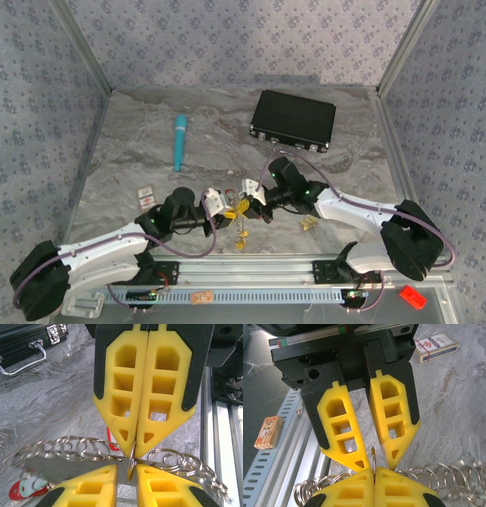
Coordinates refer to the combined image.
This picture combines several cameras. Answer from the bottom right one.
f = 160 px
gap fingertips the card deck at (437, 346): 33.2 centimeters
